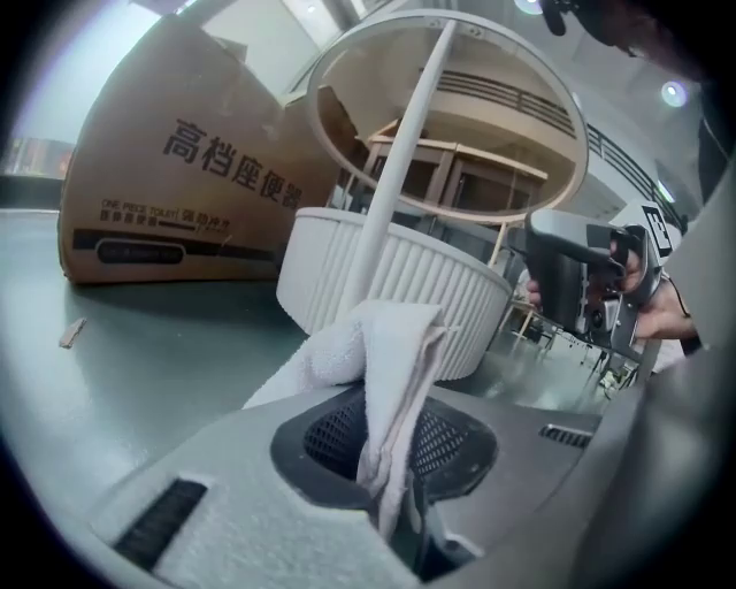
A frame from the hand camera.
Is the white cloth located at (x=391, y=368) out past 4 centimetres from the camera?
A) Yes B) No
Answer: A)
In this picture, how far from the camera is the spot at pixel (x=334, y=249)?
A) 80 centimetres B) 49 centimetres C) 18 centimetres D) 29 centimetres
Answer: C)
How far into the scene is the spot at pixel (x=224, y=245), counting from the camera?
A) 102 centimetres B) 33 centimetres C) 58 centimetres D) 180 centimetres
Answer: B)
